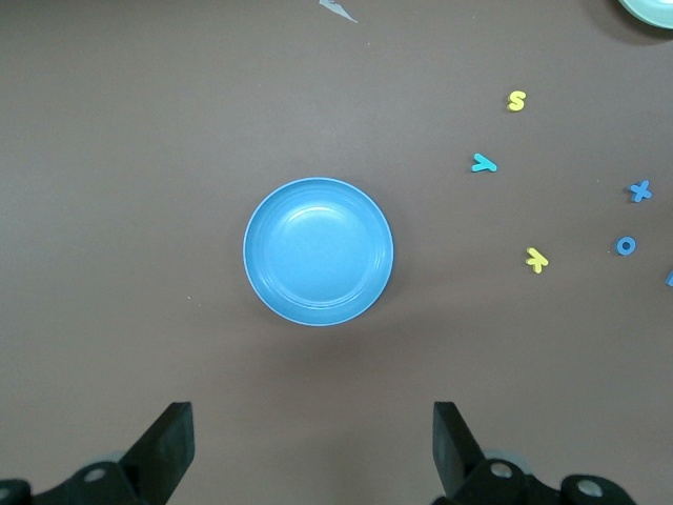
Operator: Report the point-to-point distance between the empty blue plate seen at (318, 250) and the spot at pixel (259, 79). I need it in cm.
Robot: 23.7 cm
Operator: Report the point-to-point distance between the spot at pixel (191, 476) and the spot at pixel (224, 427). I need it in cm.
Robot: 9.6 cm
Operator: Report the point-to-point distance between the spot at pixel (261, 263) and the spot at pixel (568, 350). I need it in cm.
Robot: 45.0 cm
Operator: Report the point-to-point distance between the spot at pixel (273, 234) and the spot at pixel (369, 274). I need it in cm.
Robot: 13.9 cm
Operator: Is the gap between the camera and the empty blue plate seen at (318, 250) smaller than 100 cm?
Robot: yes
